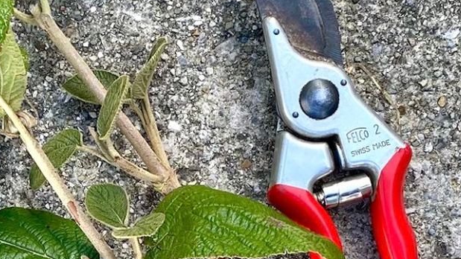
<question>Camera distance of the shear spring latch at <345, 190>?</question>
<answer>0.515 metres.</answer>
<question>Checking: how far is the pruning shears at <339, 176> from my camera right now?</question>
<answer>0.530 metres.</answer>
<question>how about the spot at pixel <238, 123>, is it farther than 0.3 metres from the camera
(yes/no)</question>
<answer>Yes.</answer>
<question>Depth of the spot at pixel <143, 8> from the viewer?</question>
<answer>0.555 metres.</answer>
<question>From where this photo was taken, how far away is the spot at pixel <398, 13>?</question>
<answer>0.546 metres.</answer>
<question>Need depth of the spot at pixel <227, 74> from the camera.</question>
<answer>0.552 metres.</answer>
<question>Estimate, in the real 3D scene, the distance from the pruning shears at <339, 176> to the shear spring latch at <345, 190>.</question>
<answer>0.016 metres.</answer>
